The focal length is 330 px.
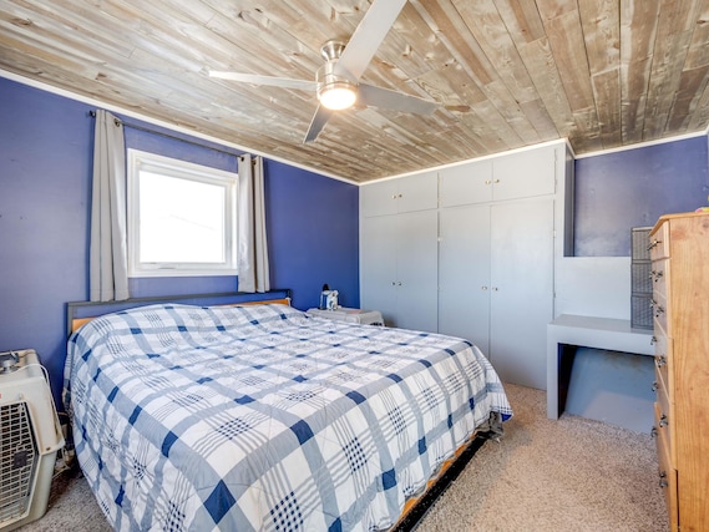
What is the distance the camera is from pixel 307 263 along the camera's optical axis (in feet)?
13.2

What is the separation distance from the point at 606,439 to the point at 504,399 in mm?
840

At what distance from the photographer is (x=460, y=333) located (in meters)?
3.93

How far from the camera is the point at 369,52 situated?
155 centimetres

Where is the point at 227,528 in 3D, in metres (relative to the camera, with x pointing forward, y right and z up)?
(0.86, -0.34, -0.69)

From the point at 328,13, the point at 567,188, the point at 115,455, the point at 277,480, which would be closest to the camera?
the point at 277,480

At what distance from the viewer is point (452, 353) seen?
2109mm

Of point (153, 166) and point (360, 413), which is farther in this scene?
point (153, 166)

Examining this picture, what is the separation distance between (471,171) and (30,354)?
4132 millimetres

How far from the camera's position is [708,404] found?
1.34 metres

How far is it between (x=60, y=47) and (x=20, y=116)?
649 mm

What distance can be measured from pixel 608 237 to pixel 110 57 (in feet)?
14.6

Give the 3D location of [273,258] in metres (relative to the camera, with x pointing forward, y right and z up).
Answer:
(3.64, -0.91, 0.08)

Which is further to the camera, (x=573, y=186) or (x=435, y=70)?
(x=573, y=186)

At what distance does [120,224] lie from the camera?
7.88 ft

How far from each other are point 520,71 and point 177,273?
2.95m

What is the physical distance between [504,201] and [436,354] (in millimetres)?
2282

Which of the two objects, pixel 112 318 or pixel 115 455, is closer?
pixel 115 455

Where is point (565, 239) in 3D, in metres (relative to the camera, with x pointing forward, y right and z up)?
(3.33, 2.02, 0.25)

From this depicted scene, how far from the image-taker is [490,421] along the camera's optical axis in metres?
2.41

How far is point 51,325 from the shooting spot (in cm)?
216

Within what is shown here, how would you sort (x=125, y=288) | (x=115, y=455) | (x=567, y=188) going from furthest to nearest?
1. (x=567, y=188)
2. (x=125, y=288)
3. (x=115, y=455)

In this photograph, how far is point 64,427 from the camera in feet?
7.04
